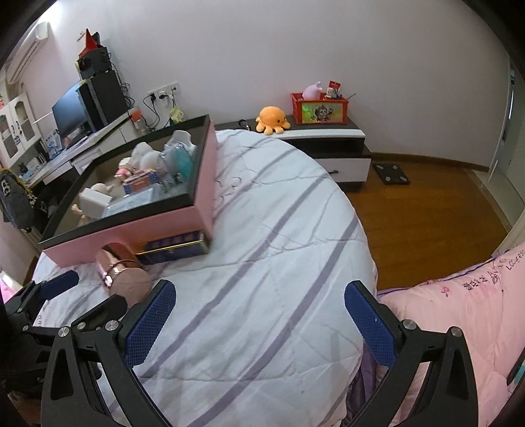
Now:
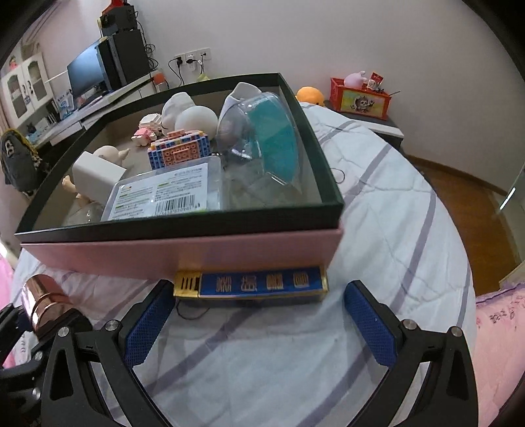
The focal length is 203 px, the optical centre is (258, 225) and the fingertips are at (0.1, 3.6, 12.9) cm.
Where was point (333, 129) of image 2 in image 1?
[247, 148]
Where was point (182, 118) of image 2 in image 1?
[143, 161]
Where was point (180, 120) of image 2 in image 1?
[142, 162]
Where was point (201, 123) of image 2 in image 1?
[153, 163]
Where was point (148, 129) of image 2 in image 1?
[125, 169]
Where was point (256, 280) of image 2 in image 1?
[170, 240]
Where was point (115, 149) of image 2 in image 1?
[104, 185]
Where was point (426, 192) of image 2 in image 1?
[311, 177]
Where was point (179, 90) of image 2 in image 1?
[140, 140]
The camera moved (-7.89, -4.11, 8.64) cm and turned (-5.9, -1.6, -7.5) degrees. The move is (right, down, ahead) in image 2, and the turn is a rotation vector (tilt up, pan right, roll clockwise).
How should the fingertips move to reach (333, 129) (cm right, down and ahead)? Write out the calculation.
In image 1: (247, 148)
Lens distortion: too large to triangulate
Estimated depth ≈ 20.5 cm
Right of the camera ≈ 8.6 cm
Down from the camera ≈ -11.1 cm
From the fingertips = (right, down, depth) - fingertips = (8.6, -11.1, 20.5) - (0.1, 3.6, 12.9) = (8.5, -14.7, 7.6) cm
Is that point where the fingertips would close? no
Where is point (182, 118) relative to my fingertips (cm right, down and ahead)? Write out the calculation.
In image 1: (143, 161)
Lens distortion: too large to triangulate
Estimated depth ≈ 16.2 cm
Right of the camera ≈ -7.2 cm
Down from the camera ≈ -10.0 cm
From the fingertips = (right, down, depth) - fingertips = (-7.2, -10.0, 16.2) - (0.1, 3.6, 12.9) = (-7.3, -13.6, 3.3) cm
Is that point where the fingertips would close? no
